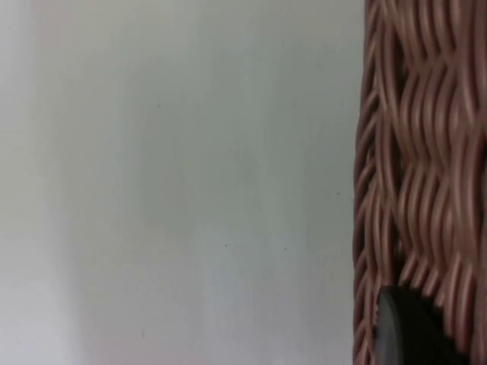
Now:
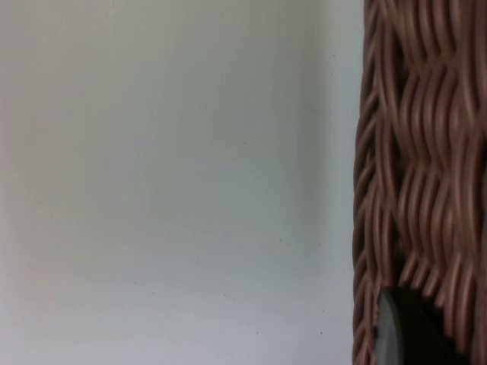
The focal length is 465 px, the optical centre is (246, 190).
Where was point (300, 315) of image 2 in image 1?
[263, 352]
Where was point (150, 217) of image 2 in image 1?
[2, 219]
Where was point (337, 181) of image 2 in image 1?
[301, 157]
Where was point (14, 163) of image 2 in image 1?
out of view
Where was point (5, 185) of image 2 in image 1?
out of view
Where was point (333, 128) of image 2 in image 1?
[289, 82]
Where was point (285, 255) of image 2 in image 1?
[234, 266]
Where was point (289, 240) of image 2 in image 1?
[238, 244]
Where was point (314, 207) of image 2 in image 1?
[271, 195]
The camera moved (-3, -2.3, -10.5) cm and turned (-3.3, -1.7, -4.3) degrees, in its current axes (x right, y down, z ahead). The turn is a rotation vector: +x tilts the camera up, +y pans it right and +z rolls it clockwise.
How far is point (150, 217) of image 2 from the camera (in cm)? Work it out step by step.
Match in image 1: (2, 219)
Lens distortion: small
Corrected for the turn = (2, 219) rotated by (3.3, 1.7, 4.3) degrees = (19, 174)
Parallax in x = 19 - 150 = -131 px
Pixels from centre = 19 - 246 = -227 px
Depth = (focal length * move right - pixels from centre * move ahead) / parallax = (465 * (-3) - (-227) * (-10.5)) / (-131) = (-1395 - 2383.5) / (-131) = -3778.5 / (-131) = 28.8 cm
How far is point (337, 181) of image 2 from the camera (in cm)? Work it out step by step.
Match in image 1: (301, 157)
Lens distortion: small
Corrected for the turn = (301, 157) rotated by (3.3, 1.7, 4.3) degrees = (319, 135)
Parallax in y = 135 - 181 = -46 px
Pixels from centre = 135 - 190 = -55 px
Depth = (focal length * move down - pixels from centre * move ahead) / parallax = (465 * (-2.3) - (-55) * (-10.5)) / (-46) = (-1069.5 - 577.5) / (-46) = -1647 / (-46) = 35.8 cm
